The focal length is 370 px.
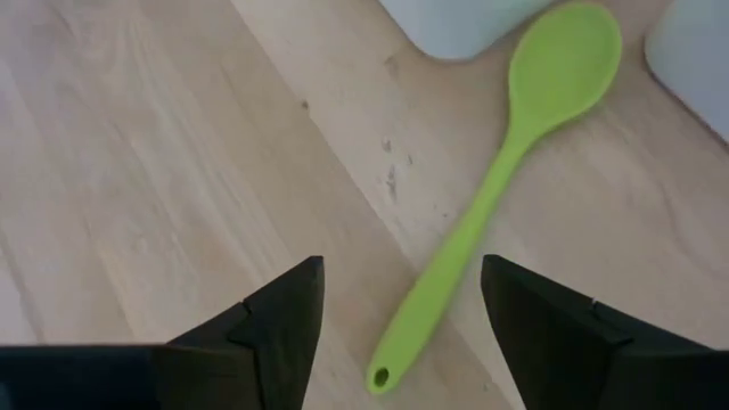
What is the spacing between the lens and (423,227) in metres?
0.177

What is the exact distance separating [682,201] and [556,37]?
9.3 cm

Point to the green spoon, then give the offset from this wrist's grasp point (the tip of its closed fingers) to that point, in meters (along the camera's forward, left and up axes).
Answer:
(500, 181), offset (0.058, -0.050, 0.031)

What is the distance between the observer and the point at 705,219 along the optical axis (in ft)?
0.517

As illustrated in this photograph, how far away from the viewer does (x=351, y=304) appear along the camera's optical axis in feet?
0.577

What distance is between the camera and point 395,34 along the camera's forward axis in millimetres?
196

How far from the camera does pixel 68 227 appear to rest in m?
0.208

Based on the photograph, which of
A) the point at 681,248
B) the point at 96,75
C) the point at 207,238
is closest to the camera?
the point at 681,248

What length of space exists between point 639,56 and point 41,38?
34.5 cm

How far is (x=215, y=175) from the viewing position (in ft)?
0.655

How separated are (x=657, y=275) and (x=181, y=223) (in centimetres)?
22.9

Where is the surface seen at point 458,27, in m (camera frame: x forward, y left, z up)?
(0.172, -0.043, 0.084)

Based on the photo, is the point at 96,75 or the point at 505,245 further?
the point at 96,75

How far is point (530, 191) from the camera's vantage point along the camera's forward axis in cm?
17.2

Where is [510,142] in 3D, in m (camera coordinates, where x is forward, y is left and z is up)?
(0.172, -0.068, 0.031)

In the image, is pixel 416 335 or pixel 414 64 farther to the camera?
pixel 414 64

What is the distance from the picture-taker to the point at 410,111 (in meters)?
0.187

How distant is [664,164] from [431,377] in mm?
141
